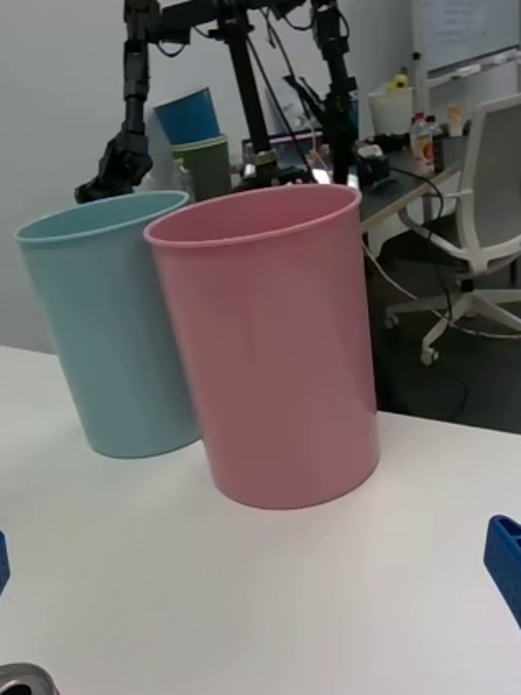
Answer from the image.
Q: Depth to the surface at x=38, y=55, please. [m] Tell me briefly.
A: Looks like 1.82 meters.
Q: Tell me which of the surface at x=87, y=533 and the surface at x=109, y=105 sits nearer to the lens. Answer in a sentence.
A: The closer one is the surface at x=87, y=533.
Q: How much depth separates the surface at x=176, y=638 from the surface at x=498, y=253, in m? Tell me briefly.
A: by 1.92 meters
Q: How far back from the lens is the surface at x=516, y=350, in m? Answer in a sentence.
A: The surface at x=516, y=350 sits about 2.51 meters away.
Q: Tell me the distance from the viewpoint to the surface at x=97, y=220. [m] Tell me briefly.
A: Somewhere near 0.66 meters.
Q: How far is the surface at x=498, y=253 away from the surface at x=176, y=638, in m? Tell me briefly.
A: Somewhere around 2.19 meters.
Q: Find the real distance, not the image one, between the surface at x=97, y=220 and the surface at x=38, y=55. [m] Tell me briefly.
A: Looks like 1.43 meters.
